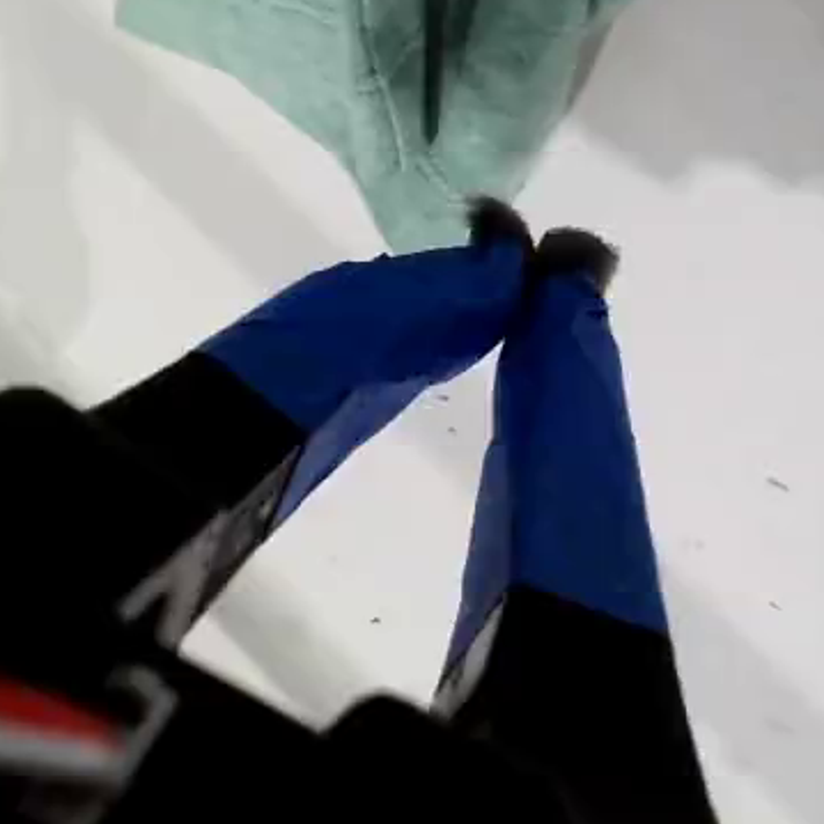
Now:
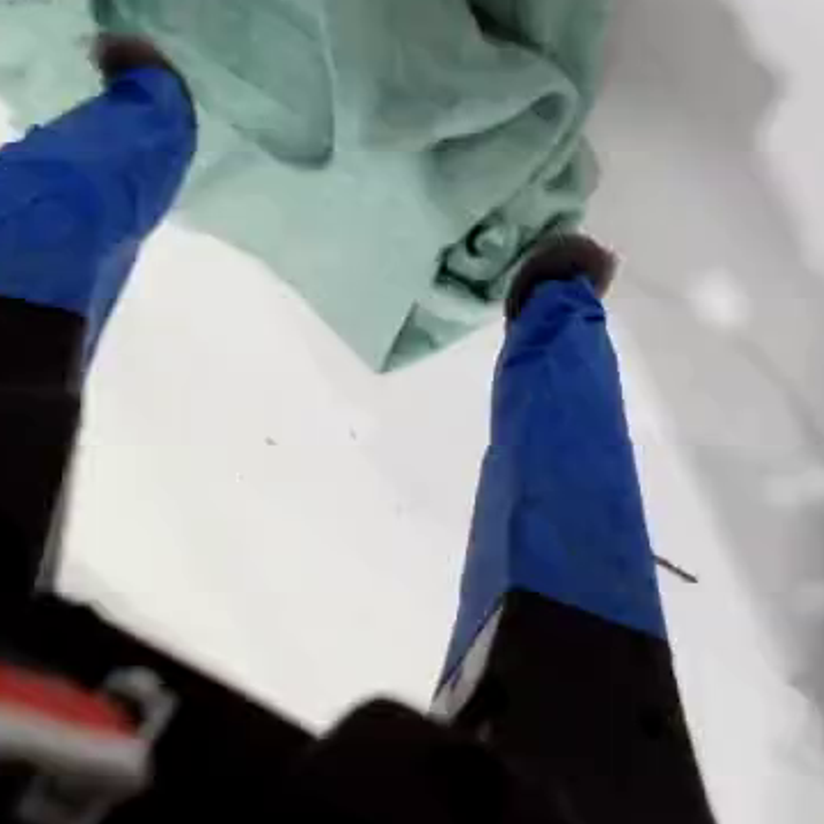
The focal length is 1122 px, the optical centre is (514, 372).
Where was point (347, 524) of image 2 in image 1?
[647, 169]
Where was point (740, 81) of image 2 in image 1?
out of view
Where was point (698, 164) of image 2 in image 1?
out of view
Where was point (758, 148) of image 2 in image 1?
out of view
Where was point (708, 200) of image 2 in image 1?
out of view
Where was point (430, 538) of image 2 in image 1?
out of view
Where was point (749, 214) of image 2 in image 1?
out of view
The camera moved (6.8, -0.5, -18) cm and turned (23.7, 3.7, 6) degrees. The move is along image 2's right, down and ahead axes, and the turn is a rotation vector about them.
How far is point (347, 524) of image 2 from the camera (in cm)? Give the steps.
Same point in image 1: (647, 169)
Lens distortion: small
Corrected for the turn = (647, 169) rotated by (-23.7, -3.7, -6) degrees = (577, 630)
Shift in x = 577 - 347 = 230 px
Pixels from centre = 577 - 514 = 63 px
Depth = (focal length * move right - pixels from centre * move ahead) / shift = (1122 * 6.8 - 63 * (-18)) / 230 = (7629.6 - (-1134)) / 230 = 8763.6 / 230 = 38.1 cm
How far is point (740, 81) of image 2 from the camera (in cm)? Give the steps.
Same point in image 1: out of view, so can't triangulate
Estimated depth ≈ 27.1 cm
